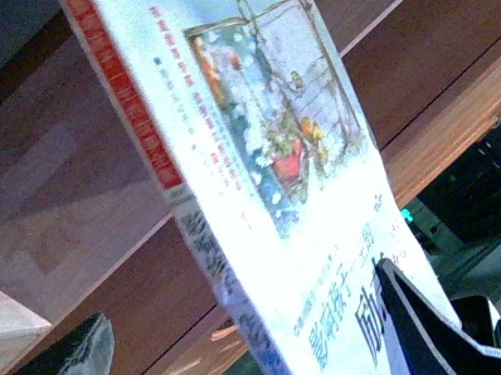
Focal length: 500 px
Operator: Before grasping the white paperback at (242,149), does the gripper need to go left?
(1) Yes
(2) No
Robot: 1
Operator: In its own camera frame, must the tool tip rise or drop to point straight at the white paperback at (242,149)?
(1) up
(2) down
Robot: 1
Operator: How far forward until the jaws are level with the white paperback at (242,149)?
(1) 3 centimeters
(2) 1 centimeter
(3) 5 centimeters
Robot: 3
